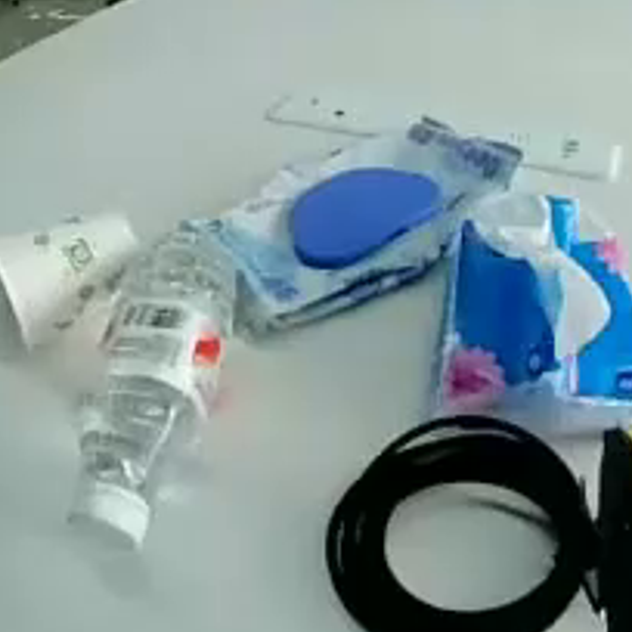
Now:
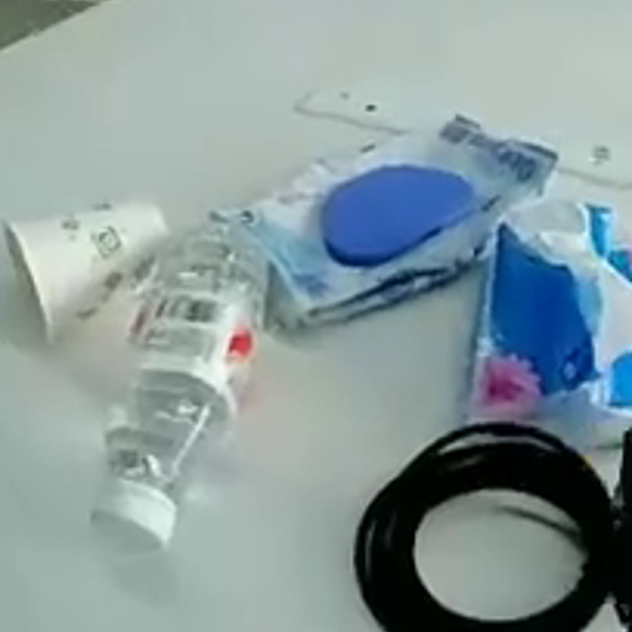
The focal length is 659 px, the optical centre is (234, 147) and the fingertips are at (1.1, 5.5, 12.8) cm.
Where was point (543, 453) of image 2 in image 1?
[510, 444]
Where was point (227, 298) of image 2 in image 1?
[192, 305]
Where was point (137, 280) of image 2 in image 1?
[110, 291]
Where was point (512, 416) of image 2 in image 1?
[477, 408]
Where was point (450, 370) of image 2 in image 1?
[419, 365]
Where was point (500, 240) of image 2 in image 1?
[464, 236]
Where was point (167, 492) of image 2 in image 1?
[139, 493]
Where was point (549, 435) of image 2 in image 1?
[515, 426]
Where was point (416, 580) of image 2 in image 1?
[388, 573]
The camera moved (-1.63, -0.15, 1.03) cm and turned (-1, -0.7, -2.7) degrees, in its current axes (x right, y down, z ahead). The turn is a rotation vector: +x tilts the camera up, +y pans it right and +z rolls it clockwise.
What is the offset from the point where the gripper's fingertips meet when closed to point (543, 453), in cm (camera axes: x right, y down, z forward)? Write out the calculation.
In image 1: (510, 444)
Lens distortion: too large to triangulate
Estimated depth ~ 24.3 cm
Right of the camera ~ 13.5 cm
Down from the camera ~ 13.4 cm
From the fingertips = (right, down, depth) - fingertips = (13.5, 13.4, 24.3) - (1.1, 5.5, 12.8) = (12.4, 7.9, 11.5) cm
Would the fingertips close on that exact spot? no
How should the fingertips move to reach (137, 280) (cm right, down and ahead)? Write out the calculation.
In image 1: (110, 291)
Lens distortion: small
With the camera's turn undone = (110, 291) rotated by (1, 0.7, 2.7) degrees = (112, 273)
Disparity in x = 112 - 137 = -25 px
Pixels from centre = 112 - 234 = -122 px
Depth = (focal length * move right - pixels from centre * move ahead) / disparity = (659 * (-1.63) - (-122) * 1.03) / (-25) = (-1074.17 - (-125.66)) / (-25) = -948.51 / (-25) = 37.9 cm
Right of the camera ~ -5.7 cm
Down from the camera ~ 7.8 cm
From the fingertips = (right, down, depth) - fingertips = (-5.7, 7.8, 37.9) - (1.1, 5.5, 12.8) = (-6.8, 2.3, 25.1) cm
Would the fingertips close on that exact spot? no
